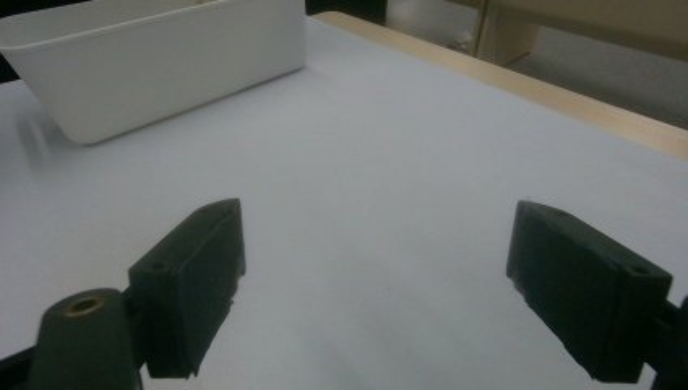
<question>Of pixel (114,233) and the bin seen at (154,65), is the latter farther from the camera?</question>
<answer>Yes.</answer>
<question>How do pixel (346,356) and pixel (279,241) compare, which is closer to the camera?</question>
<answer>Pixel (346,356).</answer>
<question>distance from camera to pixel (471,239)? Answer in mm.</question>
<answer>Approximately 235 millimeters.</answer>
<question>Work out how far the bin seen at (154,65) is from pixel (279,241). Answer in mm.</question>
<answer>Approximately 210 millimeters.</answer>
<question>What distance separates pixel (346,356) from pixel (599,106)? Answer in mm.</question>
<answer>Approximately 399 millimeters.</answer>
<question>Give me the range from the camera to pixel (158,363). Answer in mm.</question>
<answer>Approximately 67 millimeters.</answer>
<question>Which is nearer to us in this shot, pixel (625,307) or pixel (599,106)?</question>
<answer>Pixel (625,307).</answer>
